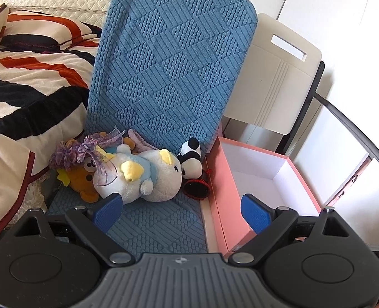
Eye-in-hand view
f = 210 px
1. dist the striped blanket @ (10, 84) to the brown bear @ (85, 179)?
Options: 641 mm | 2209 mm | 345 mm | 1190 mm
345 mm
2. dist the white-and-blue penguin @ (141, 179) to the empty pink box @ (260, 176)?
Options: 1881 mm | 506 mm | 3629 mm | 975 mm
506 mm
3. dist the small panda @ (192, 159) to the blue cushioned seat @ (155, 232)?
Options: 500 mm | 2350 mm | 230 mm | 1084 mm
230 mm
